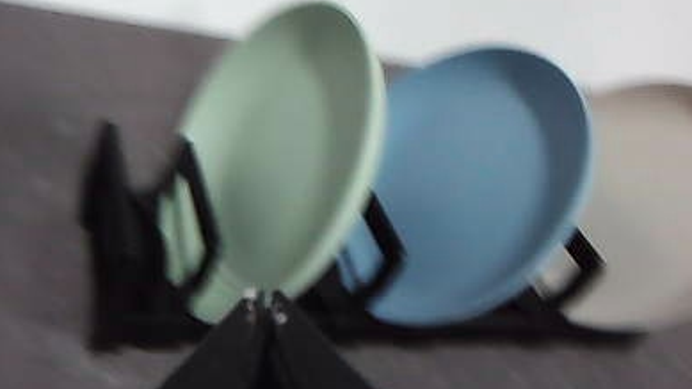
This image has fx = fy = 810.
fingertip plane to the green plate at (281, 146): 361 millimetres
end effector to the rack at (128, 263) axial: 254 millimetres
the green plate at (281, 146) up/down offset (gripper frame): down: 100 millimetres
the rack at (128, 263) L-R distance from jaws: left: 69 millimetres
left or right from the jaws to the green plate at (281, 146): right
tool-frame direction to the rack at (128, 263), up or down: down
